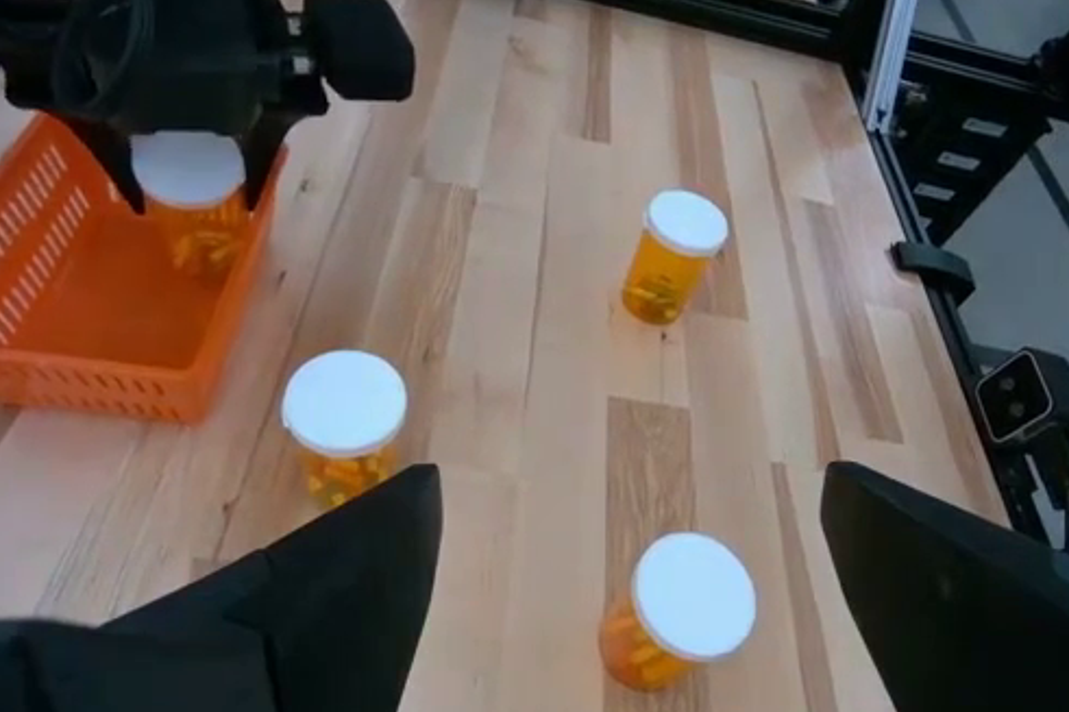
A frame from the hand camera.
The pill bottle near (684, 236) — how wide is it in reality? Reply in plain English.
Answer: Probably around 0.039m.
how far apart the round white cap near (190, 166) and the pill bottle near (684, 236)
Reply in plain English.
Answer: I'd say 0.235m.
Camera-to-basket near (44, 308) range? Reply in plain English.
Answer: Approximately 0.330m.
Okay, and how long is the pill bottle near (684, 236)? Reply in plain English.
Answer: 0.076m end to end.
Out of the pill bottle near (684, 236) and the round white cap near (190, 166), which is closer in? Reply in plain English.
Answer: The round white cap is in front.
